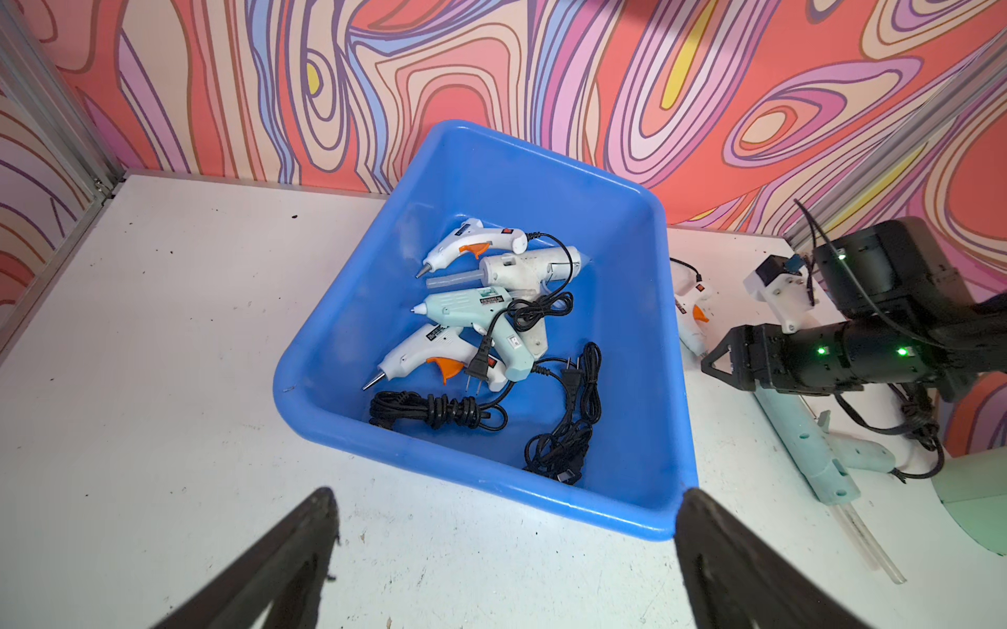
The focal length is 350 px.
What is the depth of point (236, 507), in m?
0.29
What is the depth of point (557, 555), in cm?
32.2
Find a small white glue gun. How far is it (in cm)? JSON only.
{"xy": [473, 239], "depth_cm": 47.4}
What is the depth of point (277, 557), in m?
0.07
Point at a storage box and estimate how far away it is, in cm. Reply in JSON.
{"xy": [477, 173], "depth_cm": 48.5}
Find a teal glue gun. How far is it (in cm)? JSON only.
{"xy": [470, 306], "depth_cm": 39.0}
